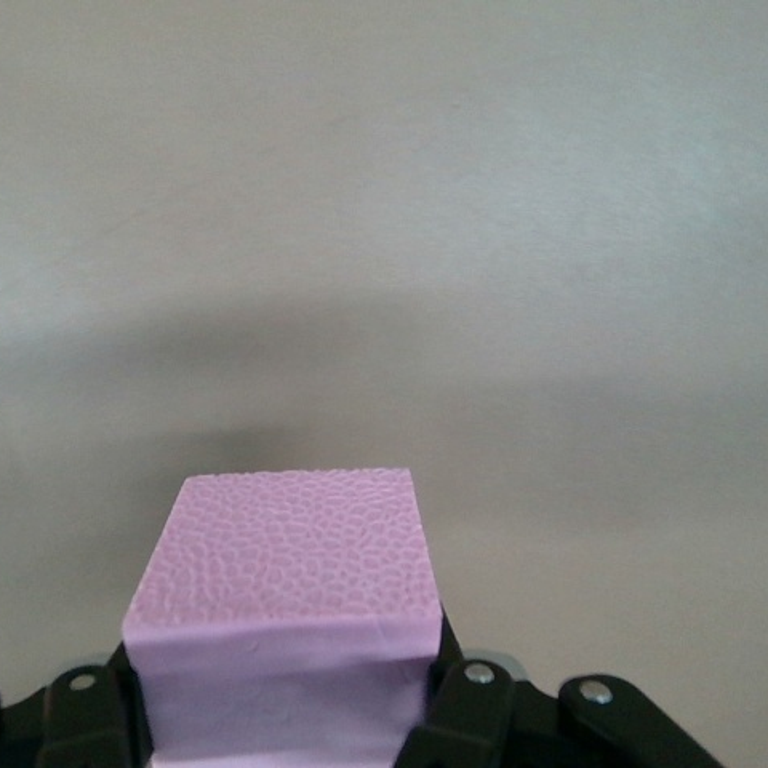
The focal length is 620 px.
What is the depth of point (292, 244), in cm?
28.4
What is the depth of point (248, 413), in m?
0.301
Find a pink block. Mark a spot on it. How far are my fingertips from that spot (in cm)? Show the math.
Where the fingertips would meet: at (297, 612), depth ≈ 16.4 cm
Pink block: at (282, 628), depth ≈ 11.5 cm
Forward = object depth - fingertip depth = 11.5 - 16.4 = -4.9 cm
Right of the fingertips ≈ 0.0 cm
Down from the fingertips ≈ -1.5 cm
Distance = √(forward² + right² + down²) = √((-4.9)² + 0.0² + (-1.5)²) = 5.1 cm
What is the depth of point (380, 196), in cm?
27.8
